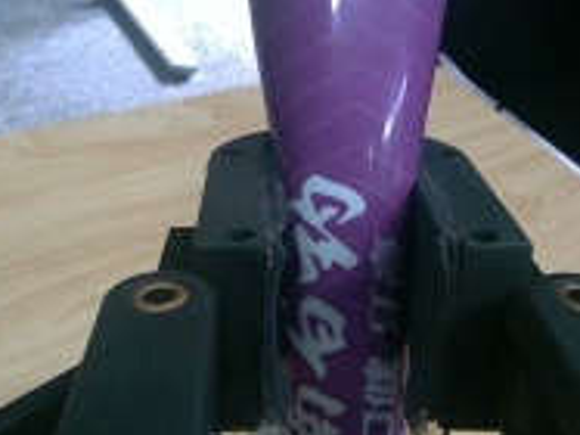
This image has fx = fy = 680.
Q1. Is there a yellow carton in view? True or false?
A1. false

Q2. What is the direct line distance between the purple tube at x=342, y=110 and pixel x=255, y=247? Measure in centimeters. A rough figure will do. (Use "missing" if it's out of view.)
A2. Straight-line distance, the purple tube at x=342, y=110 to pixel x=255, y=247: 2cm.

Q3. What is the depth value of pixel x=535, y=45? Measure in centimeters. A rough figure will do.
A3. The camera sees pixel x=535, y=45 at a depth of 139cm.

